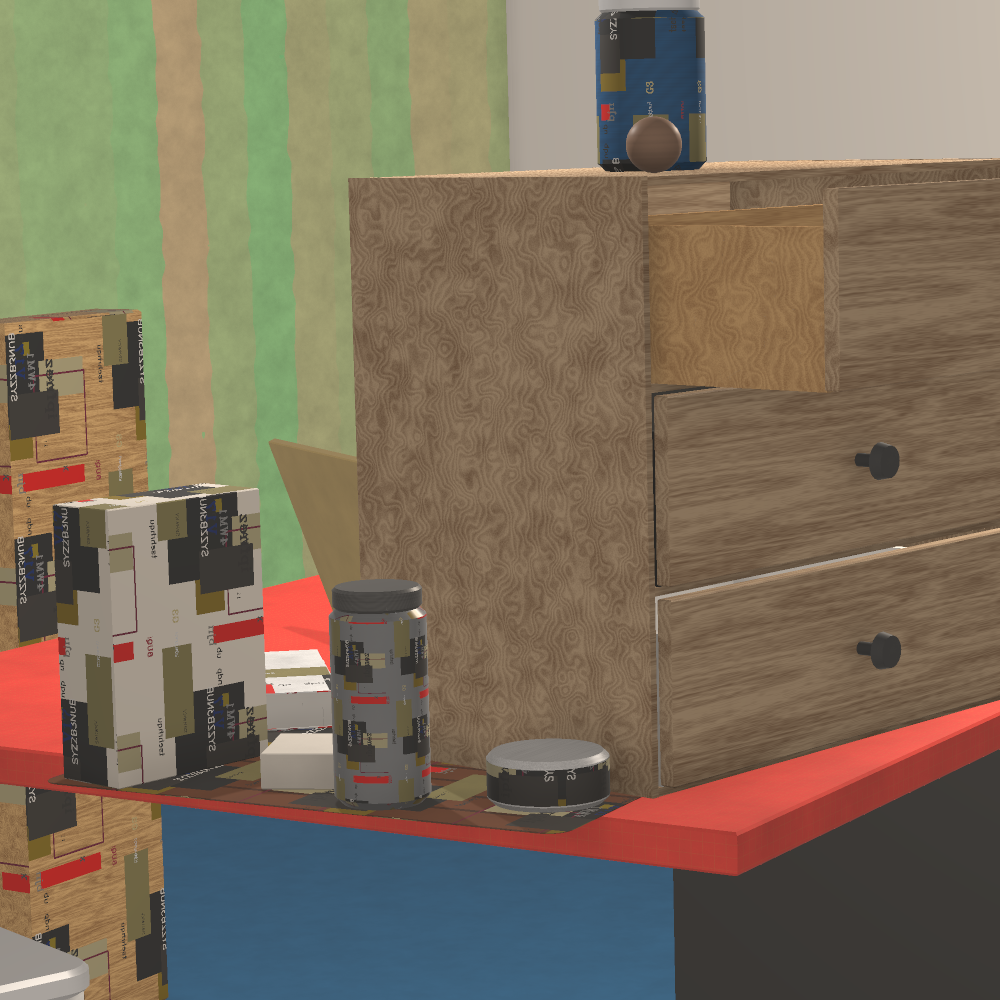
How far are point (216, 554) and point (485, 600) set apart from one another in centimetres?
20.2

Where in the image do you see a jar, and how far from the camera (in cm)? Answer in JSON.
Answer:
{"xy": [650, 76], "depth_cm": 220.3}

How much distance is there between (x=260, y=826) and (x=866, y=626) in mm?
3669

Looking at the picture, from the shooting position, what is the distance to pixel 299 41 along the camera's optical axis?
20.420ft

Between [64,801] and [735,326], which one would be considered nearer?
[735,326]

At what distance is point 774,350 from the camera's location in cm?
198.4

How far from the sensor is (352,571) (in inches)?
105.10

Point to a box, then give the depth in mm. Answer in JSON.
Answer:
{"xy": [160, 633], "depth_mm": 2172}

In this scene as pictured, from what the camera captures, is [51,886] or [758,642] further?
[51,886]

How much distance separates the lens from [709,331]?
2.02 m

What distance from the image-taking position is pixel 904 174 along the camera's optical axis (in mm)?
2427

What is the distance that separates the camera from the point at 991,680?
236.5 cm

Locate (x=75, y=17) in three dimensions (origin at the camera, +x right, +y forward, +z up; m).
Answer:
(-0.826, 5.894, 0.939)

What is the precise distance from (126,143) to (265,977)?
1.94 m

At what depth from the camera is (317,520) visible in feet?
8.84

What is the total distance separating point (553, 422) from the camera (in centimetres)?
210.7

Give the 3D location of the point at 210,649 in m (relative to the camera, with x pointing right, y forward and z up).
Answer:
(-0.211, 2.209, -0.109)

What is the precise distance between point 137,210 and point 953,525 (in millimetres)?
3901

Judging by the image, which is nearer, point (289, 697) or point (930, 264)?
point (930, 264)
